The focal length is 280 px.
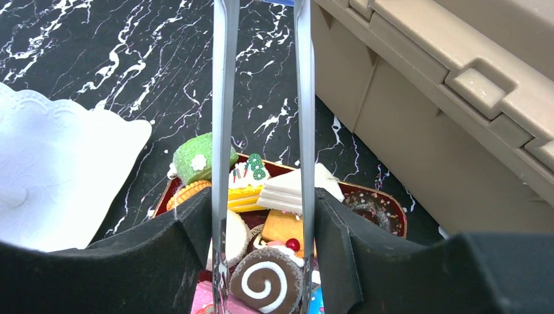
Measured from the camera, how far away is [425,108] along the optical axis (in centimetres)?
20.0

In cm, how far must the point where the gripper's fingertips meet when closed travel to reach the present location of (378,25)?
12.2

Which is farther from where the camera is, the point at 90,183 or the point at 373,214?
the point at 90,183

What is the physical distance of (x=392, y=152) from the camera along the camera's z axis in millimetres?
275

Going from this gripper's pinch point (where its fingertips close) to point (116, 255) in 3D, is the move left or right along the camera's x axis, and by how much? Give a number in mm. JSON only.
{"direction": "left", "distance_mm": 25}

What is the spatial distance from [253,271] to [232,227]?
0.042m

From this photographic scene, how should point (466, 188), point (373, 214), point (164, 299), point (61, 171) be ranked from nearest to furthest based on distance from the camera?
point (164, 299)
point (466, 188)
point (373, 214)
point (61, 171)

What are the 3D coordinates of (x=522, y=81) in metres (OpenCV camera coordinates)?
(0.114, -0.036, 0.130)

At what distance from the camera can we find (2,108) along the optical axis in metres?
0.352

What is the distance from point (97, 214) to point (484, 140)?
33.3 centimetres

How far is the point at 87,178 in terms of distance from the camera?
1.033 ft

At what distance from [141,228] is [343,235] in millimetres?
63

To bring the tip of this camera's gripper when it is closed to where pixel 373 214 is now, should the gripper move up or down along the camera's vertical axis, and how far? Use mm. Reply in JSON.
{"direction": "down", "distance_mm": 33}

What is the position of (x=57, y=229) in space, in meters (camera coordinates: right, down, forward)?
(-0.231, 0.073, 0.293)

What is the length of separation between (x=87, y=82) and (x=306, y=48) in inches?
15.56

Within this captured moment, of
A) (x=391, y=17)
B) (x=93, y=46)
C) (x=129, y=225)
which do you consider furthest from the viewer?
(x=93, y=46)

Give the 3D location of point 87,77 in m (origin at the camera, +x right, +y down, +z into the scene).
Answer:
(-0.266, -0.115, 0.392)

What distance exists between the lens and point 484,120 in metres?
0.144

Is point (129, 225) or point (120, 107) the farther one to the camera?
point (120, 107)

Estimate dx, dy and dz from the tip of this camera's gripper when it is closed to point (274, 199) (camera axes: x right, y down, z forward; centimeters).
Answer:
(0.5, 1.8, 10.1)

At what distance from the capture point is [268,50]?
1.316ft

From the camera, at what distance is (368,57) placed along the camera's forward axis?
0.729 feet

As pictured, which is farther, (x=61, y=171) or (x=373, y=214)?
(x=61, y=171)

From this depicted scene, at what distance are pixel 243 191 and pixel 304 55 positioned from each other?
0.173 meters

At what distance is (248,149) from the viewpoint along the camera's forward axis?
0.332 m

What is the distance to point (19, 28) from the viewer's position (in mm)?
441

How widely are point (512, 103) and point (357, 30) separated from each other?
0.330ft
